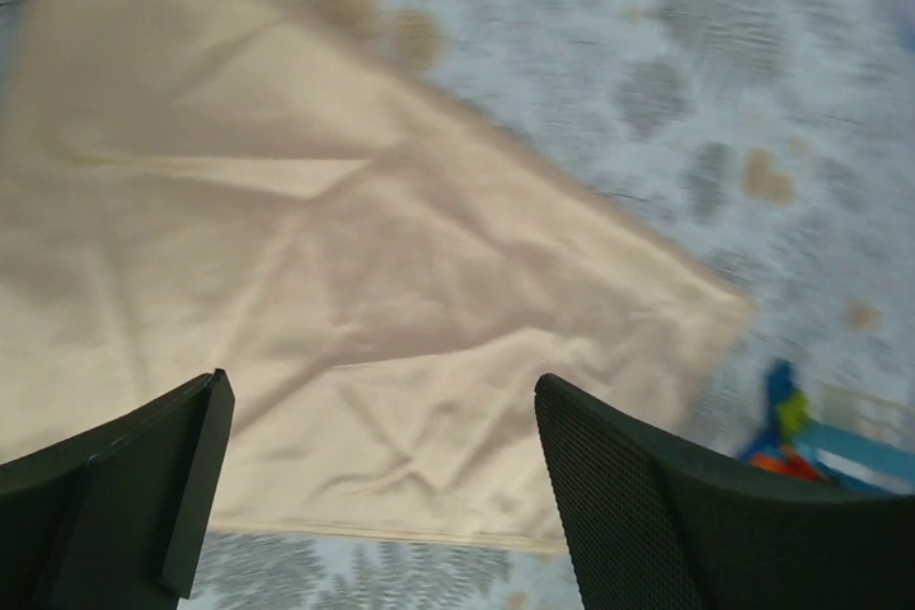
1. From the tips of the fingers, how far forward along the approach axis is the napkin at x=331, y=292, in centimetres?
10.2 cm
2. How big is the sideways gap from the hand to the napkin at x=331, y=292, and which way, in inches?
1.0 in left
